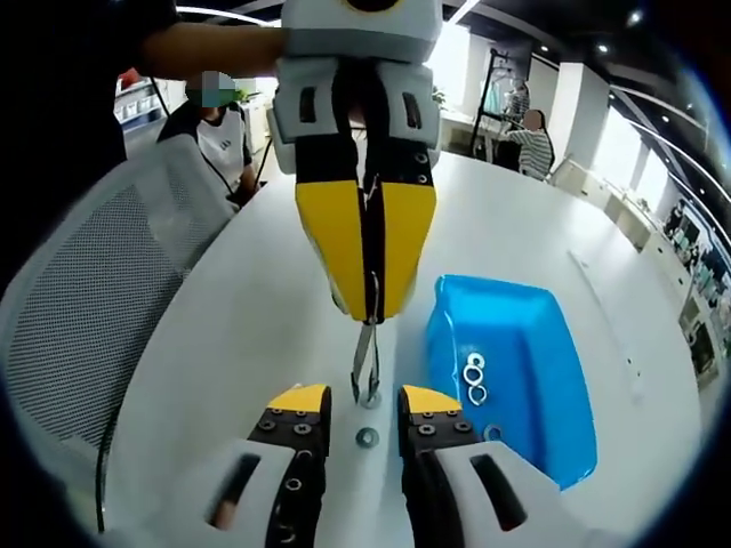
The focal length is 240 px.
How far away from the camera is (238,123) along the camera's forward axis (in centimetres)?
65.4

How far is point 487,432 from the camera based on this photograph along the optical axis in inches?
5.33

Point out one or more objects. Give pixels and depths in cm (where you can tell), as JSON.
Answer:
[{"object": "thin steel tweezers", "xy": [361, 355]}, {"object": "blue rectangular plastic container", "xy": [520, 321], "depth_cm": 19.9}]

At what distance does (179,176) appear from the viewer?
0.231 metres

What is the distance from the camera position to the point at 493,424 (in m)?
0.141

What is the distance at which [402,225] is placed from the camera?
79mm

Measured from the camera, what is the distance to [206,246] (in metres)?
0.280

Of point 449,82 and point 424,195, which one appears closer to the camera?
point 424,195

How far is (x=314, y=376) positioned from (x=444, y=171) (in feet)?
1.692

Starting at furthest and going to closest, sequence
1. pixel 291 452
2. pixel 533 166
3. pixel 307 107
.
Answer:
pixel 533 166
pixel 307 107
pixel 291 452

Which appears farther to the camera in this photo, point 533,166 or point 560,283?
point 533,166

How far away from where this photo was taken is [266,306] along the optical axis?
0.683ft

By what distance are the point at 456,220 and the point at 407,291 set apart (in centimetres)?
30.5

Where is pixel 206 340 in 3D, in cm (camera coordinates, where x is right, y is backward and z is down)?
(-14.2, -17.4, 5.4)

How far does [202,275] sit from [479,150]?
8.233 feet

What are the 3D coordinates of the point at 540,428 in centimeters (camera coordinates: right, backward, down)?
(14.3, -13.1, 12.3)

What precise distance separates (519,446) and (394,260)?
0.594ft

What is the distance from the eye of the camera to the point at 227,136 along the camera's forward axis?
0.635m
